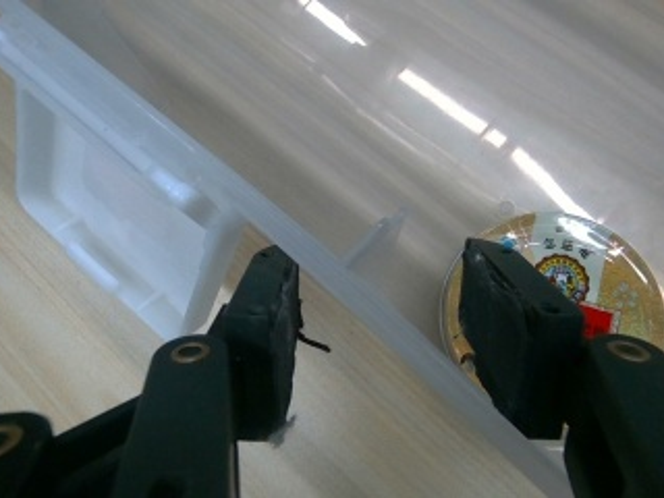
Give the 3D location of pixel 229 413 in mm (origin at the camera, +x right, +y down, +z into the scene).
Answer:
(-13, 21, 57)

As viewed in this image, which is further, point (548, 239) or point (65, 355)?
point (65, 355)

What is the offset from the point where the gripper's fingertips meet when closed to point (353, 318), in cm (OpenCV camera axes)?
(-0.3, 2.0, 6.1)

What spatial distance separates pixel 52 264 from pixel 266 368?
0.514ft

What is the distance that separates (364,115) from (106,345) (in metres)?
0.140

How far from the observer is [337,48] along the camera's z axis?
7.77 inches

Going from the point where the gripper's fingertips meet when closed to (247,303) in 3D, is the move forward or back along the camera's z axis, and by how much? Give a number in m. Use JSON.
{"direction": "back", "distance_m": 0.035}

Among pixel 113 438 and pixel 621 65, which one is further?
pixel 621 65

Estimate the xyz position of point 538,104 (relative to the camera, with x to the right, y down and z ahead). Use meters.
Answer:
(0.086, -0.060, 0.185)

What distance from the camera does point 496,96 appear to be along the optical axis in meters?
0.187

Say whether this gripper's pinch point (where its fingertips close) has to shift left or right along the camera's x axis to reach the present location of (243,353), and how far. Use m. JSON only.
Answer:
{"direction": "left", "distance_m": 0.026}

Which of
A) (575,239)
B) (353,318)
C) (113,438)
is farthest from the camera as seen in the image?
(353,318)

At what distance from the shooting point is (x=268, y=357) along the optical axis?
74 millimetres

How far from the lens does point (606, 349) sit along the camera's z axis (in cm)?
6.8

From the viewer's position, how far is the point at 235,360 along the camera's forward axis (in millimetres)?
74

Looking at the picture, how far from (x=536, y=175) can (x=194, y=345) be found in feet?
0.513

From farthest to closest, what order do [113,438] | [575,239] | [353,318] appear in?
1. [353,318]
2. [575,239]
3. [113,438]

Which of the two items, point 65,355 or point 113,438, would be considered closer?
point 113,438

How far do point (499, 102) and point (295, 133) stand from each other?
0.283ft

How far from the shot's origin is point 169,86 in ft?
0.659

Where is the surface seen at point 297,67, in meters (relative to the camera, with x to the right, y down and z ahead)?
(-0.015, -0.079, 0.197)

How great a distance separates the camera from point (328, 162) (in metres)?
0.187

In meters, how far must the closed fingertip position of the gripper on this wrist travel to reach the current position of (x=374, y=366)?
0.069

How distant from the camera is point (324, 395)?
0.169m

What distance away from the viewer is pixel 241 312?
0.244 ft

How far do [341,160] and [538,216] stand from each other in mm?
80

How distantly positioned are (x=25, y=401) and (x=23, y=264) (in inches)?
2.18
